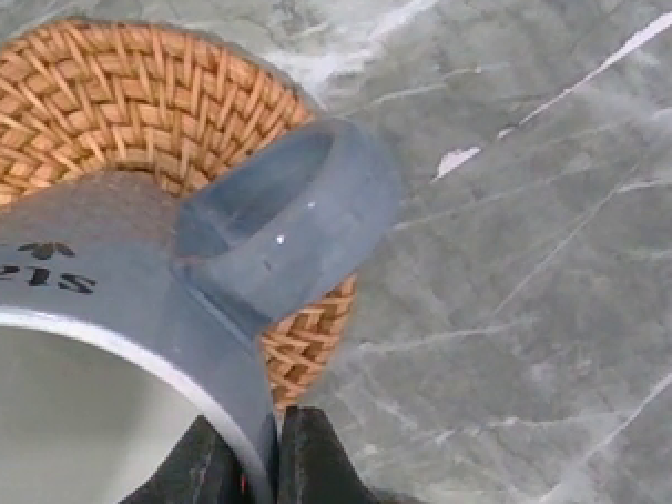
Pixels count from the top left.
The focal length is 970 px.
- Find which of the spot at (624, 105) and the spot at (16, 498) lies farther from the camera.
- the spot at (624, 105)
- Find which of the spot at (588, 216) and the spot at (256, 449) lies farther from the camera.
- the spot at (588, 216)
- Find which of the spot at (493, 502) and the spot at (282, 305) lies farther from the camera.
- the spot at (493, 502)
- Estimate depth: the spot at (435, 112).
- roughly 21.7 cm
